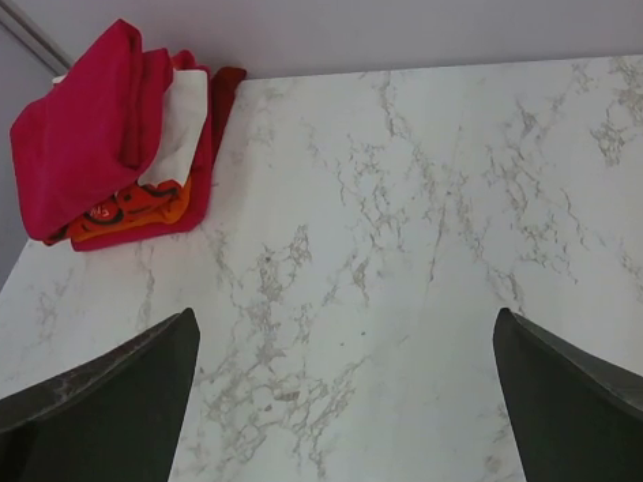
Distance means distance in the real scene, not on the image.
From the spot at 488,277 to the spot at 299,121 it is 12.6 inches.
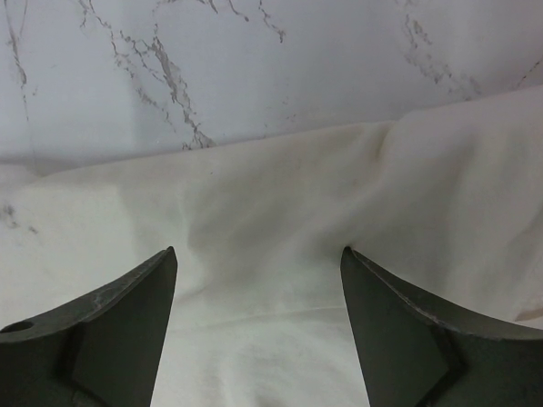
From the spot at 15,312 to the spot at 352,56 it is 9.2 inches.
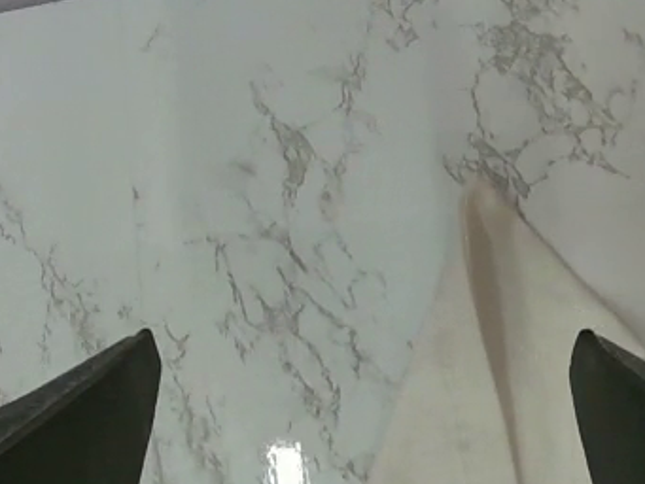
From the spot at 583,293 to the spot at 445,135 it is 3.1 inches.
